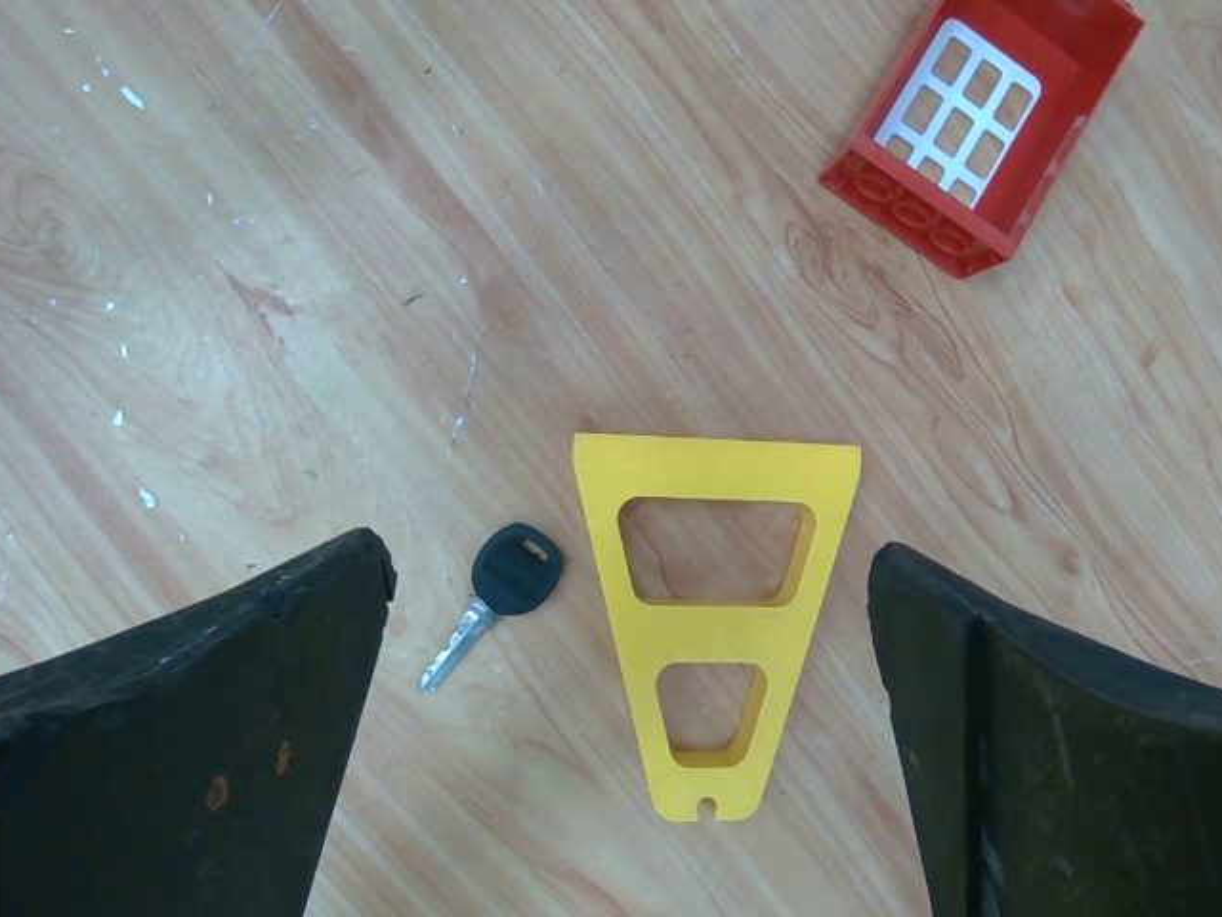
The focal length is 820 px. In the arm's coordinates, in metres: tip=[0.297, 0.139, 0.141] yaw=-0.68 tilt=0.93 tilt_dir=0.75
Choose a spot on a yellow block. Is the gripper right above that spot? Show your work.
Yellow block: pixel (629, 467)
Going straight down, the gripper lands at: (573, 522)
Offset right in the picture ~ 0.017 m
Offset up in the picture ~ 0.019 m
Picture right, in the arm's axes = (cos(yaw), sin(yaw)) = (cos(-0.68), sin(-0.68)) = (0.778, -0.629)
Picture up, in the arm's axes = (-sin(yaw), cos(yaw)) = (0.629, 0.778)
Move = offset right * picture right + offset up * picture up = 0.017 * (0.778, -0.629) + 0.019 * (0.629, 0.778) = (0.025, 0.004) m
Goal = tip + move = (0.297, 0.139) + (0.025, 0.004) = (0.322, 0.143) m
Distance to move = sqrt(0.025**2 + 0.004**2) = 0.025 m
Lined up (within 0.02 m)? 0.025 >= 0.02, so no
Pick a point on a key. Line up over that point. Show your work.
Key: pixel (516, 572)
Going straight down, the gripper lands at: (573, 522)
Offset right in the picture ~ -0.019 m
Offset up in the picture ~ -0.015 m
Picture right, in the arm's axes = (cos(yaw), sin(yaw)) = (cos(-0.68), sin(-0.68)) = (0.778, -0.629)
Picture up, in the arm's axes = (-sin(yaw), cos(yaw)) = (0.629, 0.778)
Move = offset right * picture right + offset up * picture up = -0.019 * (0.778, -0.629) + (-0.015) * (0.629, 0.778) = (-0.024, 0.000) m
Goal = tip + move = (0.297, 0.139) + (-0.024, 0.000) = (0.273, 0.139) m
Distance to move = sqrt((-0.024)**2 + 0.000**2) = 0.024 m
Lined up before moving (within 0.02 m)? 0.024 >= 0.02, so no
